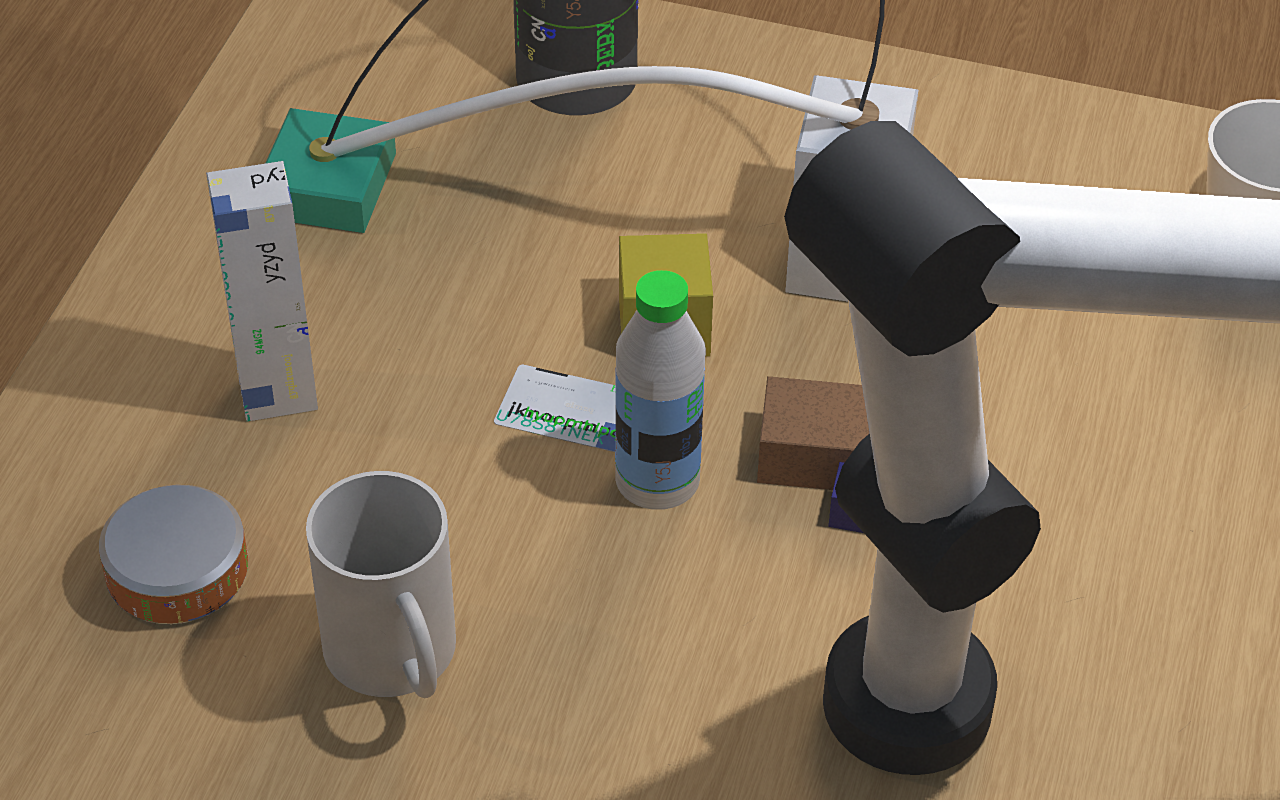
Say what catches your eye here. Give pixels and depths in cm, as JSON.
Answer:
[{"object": "box", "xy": [263, 289], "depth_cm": 151.7}, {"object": "can", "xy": [173, 554], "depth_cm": 148.1}]

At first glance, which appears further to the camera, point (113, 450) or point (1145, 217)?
point (113, 450)

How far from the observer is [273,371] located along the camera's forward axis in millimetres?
1570

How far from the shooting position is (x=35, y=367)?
162.8 cm

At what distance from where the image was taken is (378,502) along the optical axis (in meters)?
1.44

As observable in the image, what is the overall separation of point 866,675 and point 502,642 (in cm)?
21.9

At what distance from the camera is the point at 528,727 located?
4.735 ft

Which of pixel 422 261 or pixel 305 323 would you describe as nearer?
pixel 305 323

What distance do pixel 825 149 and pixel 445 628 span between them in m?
0.44

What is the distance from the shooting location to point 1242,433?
160.0cm

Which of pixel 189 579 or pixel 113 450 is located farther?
pixel 113 450

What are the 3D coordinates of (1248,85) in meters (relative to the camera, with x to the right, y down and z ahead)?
(0.699, -0.361, 2.897)

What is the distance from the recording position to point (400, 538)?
1.47 m

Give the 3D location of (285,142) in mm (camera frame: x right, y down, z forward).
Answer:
(-243, -176, 1728)

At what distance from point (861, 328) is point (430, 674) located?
360 mm

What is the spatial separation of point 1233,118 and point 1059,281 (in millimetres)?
600

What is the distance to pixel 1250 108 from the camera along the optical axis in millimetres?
1679

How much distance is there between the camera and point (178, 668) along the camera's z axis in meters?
1.47
